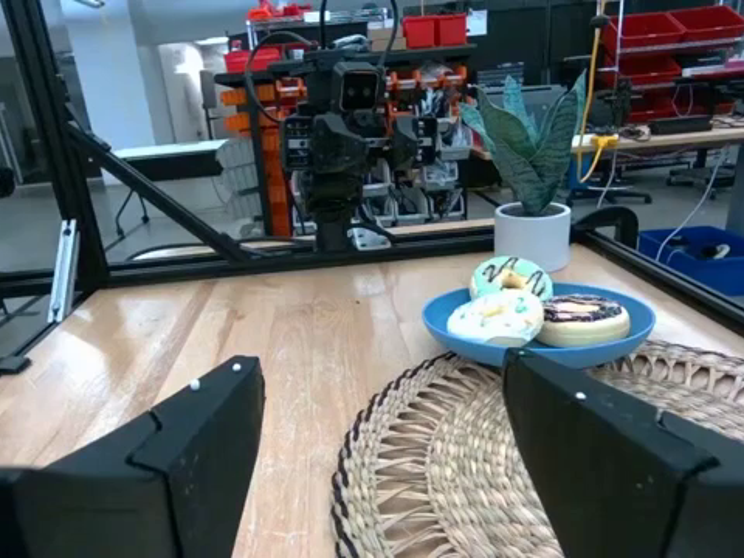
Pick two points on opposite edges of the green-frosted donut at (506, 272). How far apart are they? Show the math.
Physical size: about 7.6 cm
Opposite edges: (473, 276), (551, 280)
Apparent size = sqrt((551 - 473)^2 + (280 - 276)^2) = 78 px
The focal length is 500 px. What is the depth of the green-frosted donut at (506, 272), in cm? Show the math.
Distance from the camera = focal length * physical size / apparent size = 500 * 7.6 / 78 = 48.7 cm
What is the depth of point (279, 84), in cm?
236.1
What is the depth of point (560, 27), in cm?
394.7
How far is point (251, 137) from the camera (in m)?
2.68
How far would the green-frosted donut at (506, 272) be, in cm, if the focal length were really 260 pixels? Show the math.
Distance from the camera = focal length * physical size / apparent size = 260 * 7.6 / 78 = 25.3 cm
